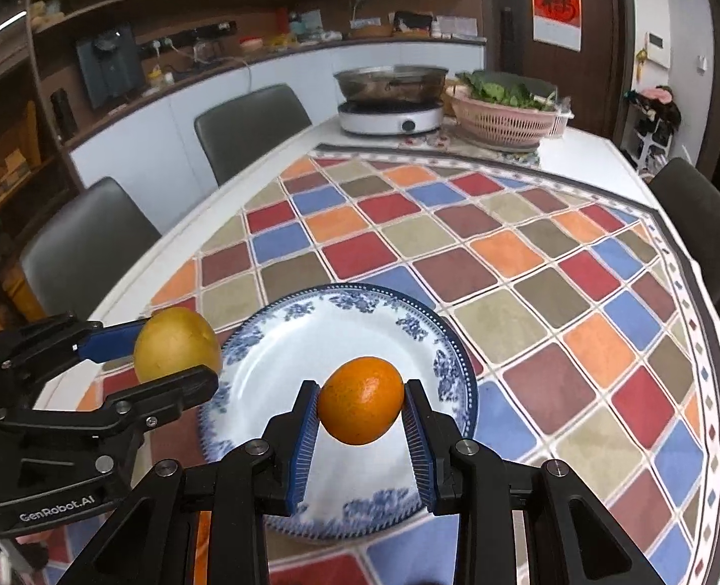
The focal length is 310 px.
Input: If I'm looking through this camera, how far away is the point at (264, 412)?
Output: 0.223 m.
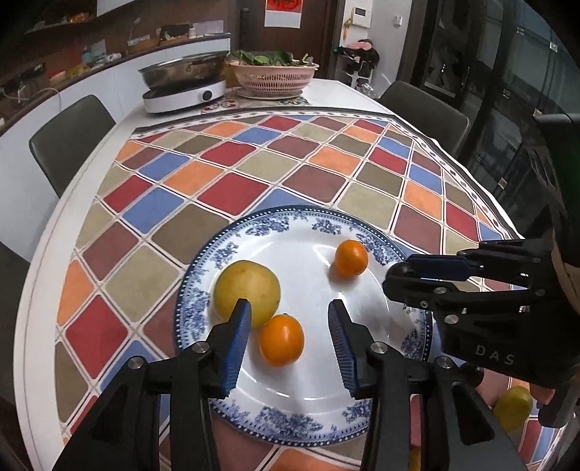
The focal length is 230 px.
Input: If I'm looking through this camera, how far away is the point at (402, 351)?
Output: 0.151 m.
